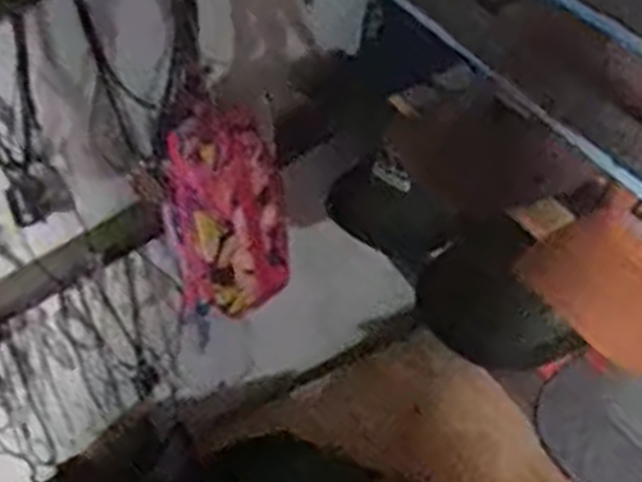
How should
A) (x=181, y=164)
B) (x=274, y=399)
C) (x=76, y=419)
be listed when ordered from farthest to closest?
(x=274, y=399) > (x=76, y=419) > (x=181, y=164)

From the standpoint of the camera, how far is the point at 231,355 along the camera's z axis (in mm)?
1194

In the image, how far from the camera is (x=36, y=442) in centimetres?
102.8

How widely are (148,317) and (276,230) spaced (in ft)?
0.634

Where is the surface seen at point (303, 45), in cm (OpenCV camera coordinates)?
(-1.9, -20.3, 103.3)

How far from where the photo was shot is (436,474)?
1164 mm

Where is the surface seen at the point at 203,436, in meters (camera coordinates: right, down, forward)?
(-0.144, 0.238, 1.178)

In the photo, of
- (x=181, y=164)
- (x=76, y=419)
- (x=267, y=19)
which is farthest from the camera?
(x=76, y=419)

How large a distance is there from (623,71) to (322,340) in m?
0.611

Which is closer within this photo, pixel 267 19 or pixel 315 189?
pixel 267 19

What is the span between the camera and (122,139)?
91.8 cm

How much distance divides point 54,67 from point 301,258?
43.1 centimetres

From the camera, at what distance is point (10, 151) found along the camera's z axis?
82.7 centimetres

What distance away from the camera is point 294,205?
1156 mm

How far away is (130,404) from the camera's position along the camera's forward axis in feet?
3.548

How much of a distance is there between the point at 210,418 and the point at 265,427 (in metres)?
0.069

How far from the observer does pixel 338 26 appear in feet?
3.376

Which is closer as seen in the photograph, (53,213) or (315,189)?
(53,213)

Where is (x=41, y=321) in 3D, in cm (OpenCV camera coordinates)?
(-27.2, 7.8, 94.7)

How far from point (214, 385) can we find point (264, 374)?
69 mm

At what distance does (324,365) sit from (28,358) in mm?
419

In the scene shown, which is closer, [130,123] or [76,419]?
[130,123]

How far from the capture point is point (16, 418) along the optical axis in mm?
998
